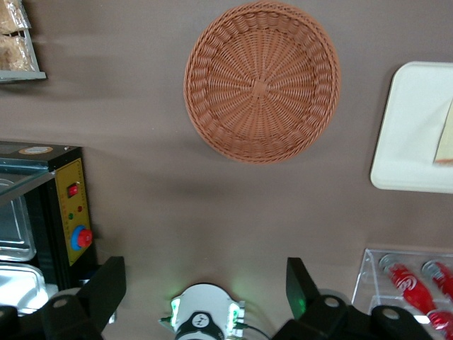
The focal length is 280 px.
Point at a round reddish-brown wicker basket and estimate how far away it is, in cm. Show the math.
Location: (262, 81)
Endpoints: (184, 82), (340, 82)
Apparent size = 340 − 184 = 156 px
Actual size ≈ 29.0 cm
Distance = focal length × actual size / apparent size = 280 × 29.0 / 156 = 52.1 cm
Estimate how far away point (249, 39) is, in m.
0.527
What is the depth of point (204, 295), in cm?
70.2
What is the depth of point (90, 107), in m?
0.599
